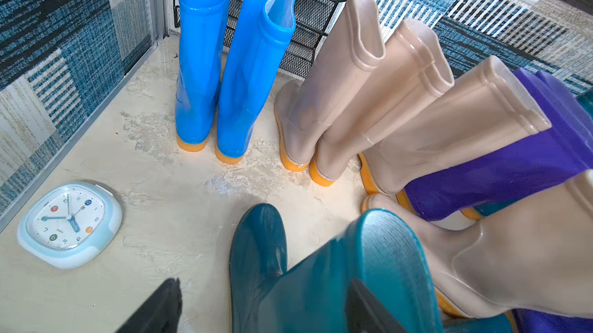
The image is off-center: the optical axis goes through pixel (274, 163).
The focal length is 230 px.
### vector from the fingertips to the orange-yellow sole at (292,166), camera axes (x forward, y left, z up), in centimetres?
37.2, -5.6, 3.8

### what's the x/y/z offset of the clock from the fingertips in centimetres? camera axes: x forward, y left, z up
20.0, 24.9, -2.8

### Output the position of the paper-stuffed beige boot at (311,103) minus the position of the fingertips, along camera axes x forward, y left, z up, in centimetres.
26.4, -7.2, 13.3

